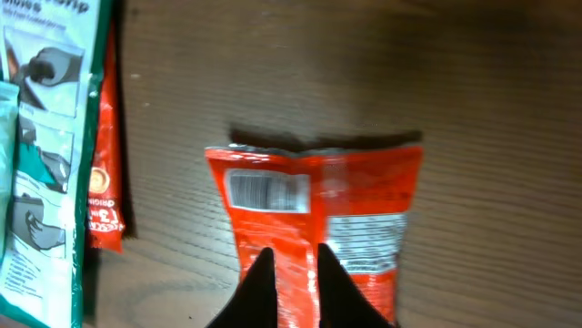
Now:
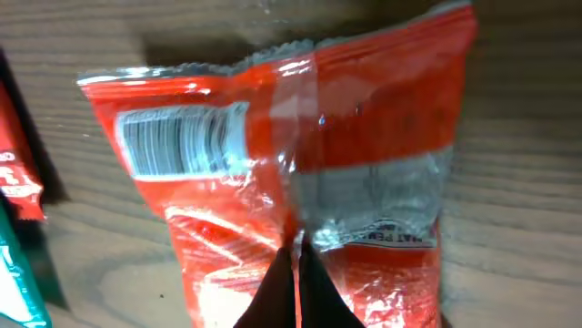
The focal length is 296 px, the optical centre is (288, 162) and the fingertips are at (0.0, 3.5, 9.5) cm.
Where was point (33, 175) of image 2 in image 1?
[121, 217]
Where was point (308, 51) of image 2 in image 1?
[342, 154]
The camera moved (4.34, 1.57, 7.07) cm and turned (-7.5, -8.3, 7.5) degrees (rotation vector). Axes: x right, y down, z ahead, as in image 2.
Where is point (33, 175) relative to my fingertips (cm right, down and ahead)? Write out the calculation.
Match in image 1: (121, 217)
Lens distortion: small
Without the rotation = (121, 217) rotated by (7.5, 8.3, -7.5) degrees = (181, 192)
Disparity in x = 181 - 33 = 148 px
Pixels from centre = 181 - 288 = -107 px
Depth = (focal length × move right - pixels from centre × move ahead) / disparity = (296 × 4.34 - (-107) × 7.07) / 148 = (1284.64 - (-756.49)) / 148 = 2041.13 / 148 = 13.8 cm
Right of the camera ≈ -12.1 cm
Down from the camera ≈ 0.6 cm
Offset = (right, down, depth) - fingertips = (-12.1, 0.6, 13.8) - (0.0, 3.5, 9.5) = (-12.1, -2.9, 4.3) cm
Between the fingers? no
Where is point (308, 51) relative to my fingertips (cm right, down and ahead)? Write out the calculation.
Match in image 1: (342, 154)
Lens distortion: small
Without the rotation = (342, 154) rotated by (7.5, 8.3, -7.5) degrees = (385, 104)
Disparity in x = 385 - 308 = 77 px
Pixels from centre = 385 - 288 = 97 px
Depth = (focal length × move right - pixels from centre × move ahead) / disparity = (296 × 4.34 - 97 × 7.07) / 77 = (1284.64 - 685.79) / 77 = 598.85 / 77 = 7.8 cm
Right of the camera = (x - centre x) × depth / focal length = (308 - 288) × 7.8 / 296 = 0.5 cm
Down from the camera = (y - centre y) × depth / focal length = (51 - 162) × 7.8 / 296 = -2.9 cm
Offset = (right, down, depth) - fingertips = (0.5, -2.9, 7.8) - (0.0, 3.5, 9.5) = (0.5, -6.4, -1.7) cm
Between the fingers? no
